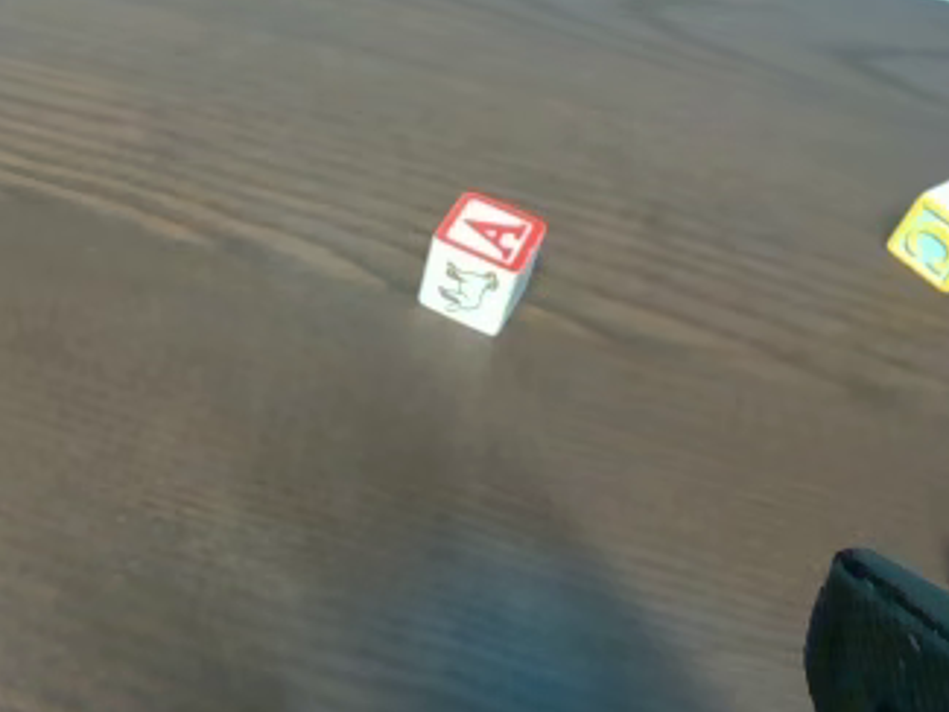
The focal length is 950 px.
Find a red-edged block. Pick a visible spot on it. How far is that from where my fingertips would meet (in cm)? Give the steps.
Where the fingertips would meet: at (358, 600), depth: about 9.5 cm
Red-edged block: at (483, 252), depth: about 30.5 cm
Forward = object depth - fingertip depth = 30.5 - 9.5 = 21.0 cm
Right of the fingertips: about 3.8 cm
Down from the fingertips: about -3.8 cm
Total distance = sqrt(forward^2 + right^2 + down^2) = sqrt(21.0^2 + 3.8^2 + (-3.8)^2) = 21.7 cm
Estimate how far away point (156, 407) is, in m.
0.284
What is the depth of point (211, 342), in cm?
30.4
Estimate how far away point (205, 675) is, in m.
0.230
